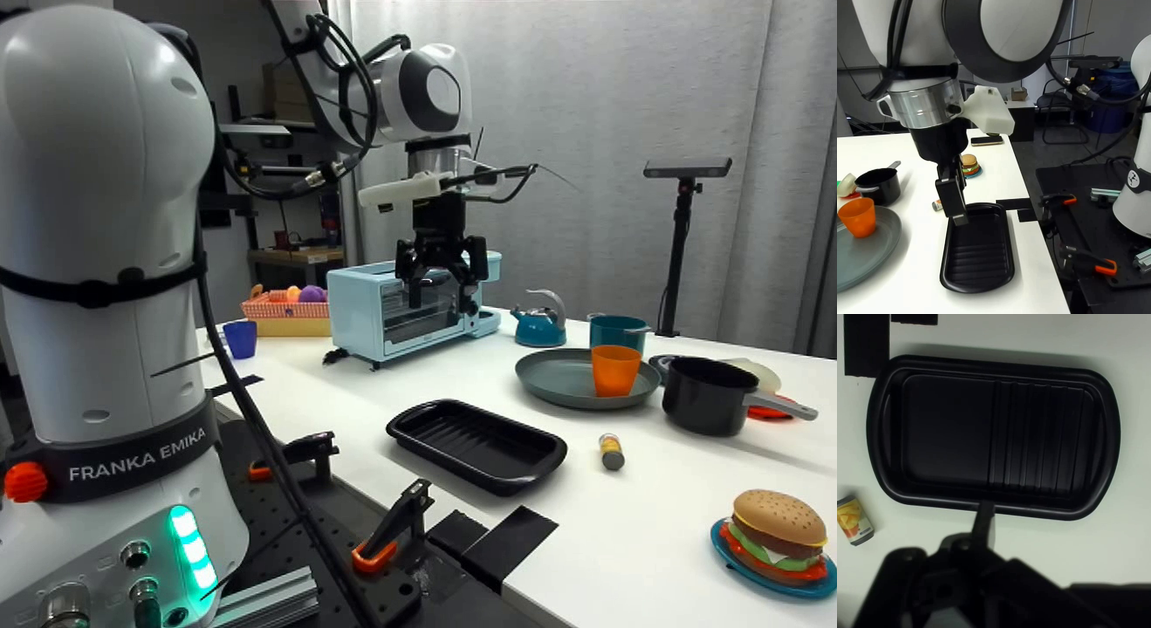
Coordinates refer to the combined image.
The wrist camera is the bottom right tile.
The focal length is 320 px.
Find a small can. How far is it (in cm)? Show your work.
Location: (852, 520)
Edges: (841, 498), (865, 541)
Size in pixels = √((865 − 841)² + (541 − 498)²) = 49 px
Real size ≈ 5.5 cm
Depth = focal length × real size / size in pixels = 320 × 5.5 / 49 = 35.9 cm
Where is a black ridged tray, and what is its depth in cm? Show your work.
Location: (995, 435)
Edges: (865, 428), (1119, 448)
Size in pixels = √((1119 − 865)² + (448 − 428)²) = 255 px
Real size ≈ 25.4 cm
Depth = focal length × real size / size in pixels = 320 × 25.4 / 255 = 31.9 cm
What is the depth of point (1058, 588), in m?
0.087
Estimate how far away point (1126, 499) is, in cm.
35.3
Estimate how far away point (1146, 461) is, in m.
0.342
